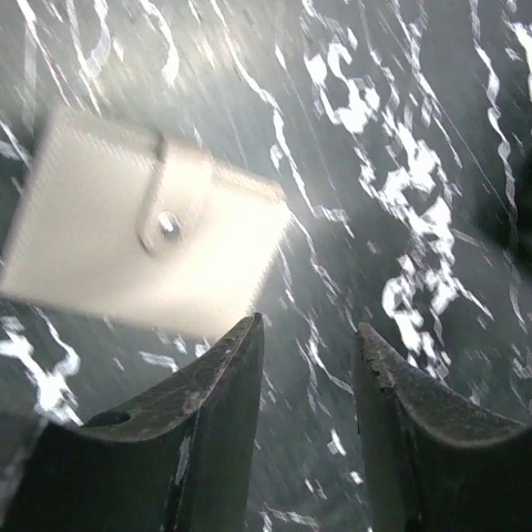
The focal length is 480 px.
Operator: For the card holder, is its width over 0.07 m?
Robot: yes
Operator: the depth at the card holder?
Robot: ~0.200 m
